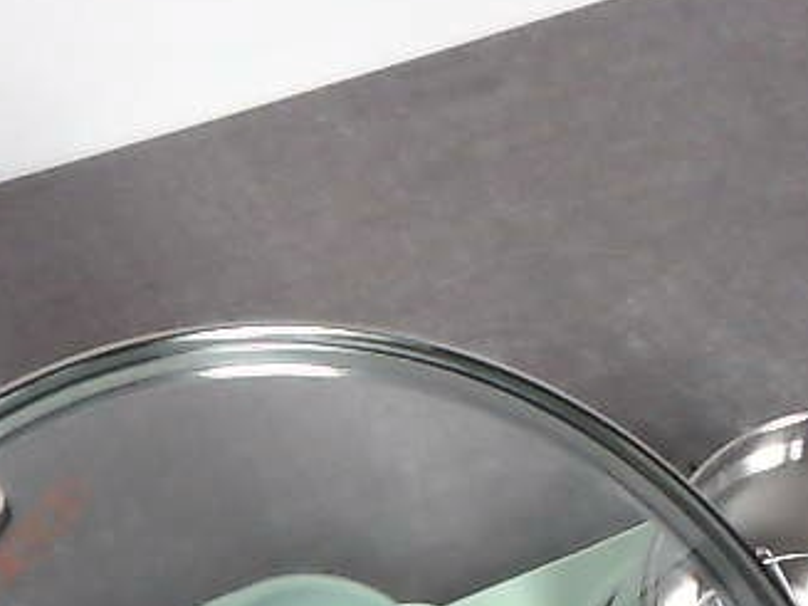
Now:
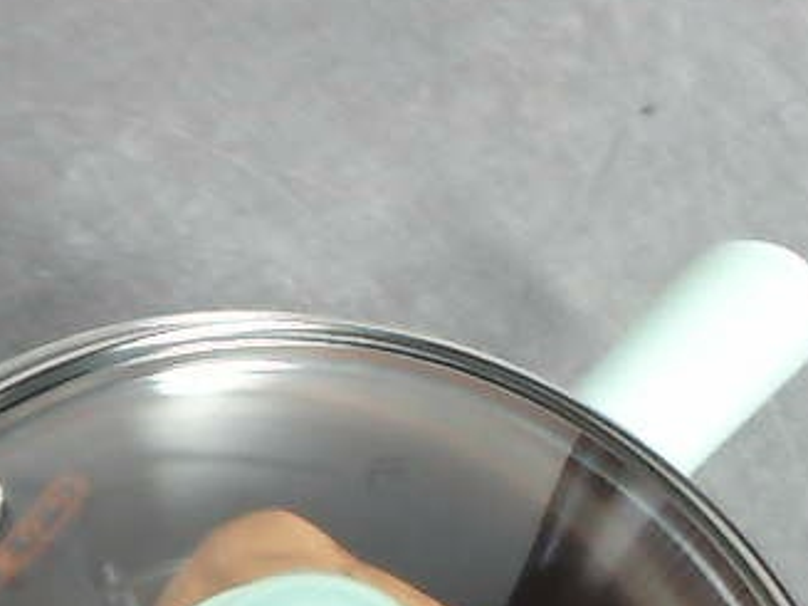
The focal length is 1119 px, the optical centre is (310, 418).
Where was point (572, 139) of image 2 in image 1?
out of view
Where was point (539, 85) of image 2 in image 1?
out of view
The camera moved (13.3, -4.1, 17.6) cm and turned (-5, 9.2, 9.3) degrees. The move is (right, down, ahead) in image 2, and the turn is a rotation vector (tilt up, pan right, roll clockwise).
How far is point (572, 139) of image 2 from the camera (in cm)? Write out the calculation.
Same point in image 1: out of view, so can't triangulate
Depth by eye ≈ 41.0 cm
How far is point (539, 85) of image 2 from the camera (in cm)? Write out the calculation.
Same point in image 1: out of view, so can't triangulate
Depth by eye ≈ 42.2 cm
